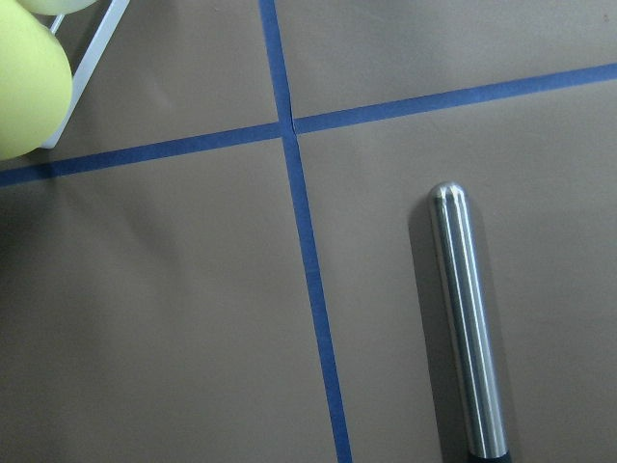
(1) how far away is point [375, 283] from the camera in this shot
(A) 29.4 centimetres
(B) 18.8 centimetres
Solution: A
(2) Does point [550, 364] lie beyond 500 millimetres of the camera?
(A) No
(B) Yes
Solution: A
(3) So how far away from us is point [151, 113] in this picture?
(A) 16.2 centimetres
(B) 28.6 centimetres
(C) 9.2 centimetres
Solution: B
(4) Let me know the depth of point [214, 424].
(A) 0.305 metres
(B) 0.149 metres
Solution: A
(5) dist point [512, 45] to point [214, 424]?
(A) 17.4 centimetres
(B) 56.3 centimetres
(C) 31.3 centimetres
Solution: C
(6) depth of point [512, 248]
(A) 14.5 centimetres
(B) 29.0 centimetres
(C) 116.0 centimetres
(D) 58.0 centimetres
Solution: B
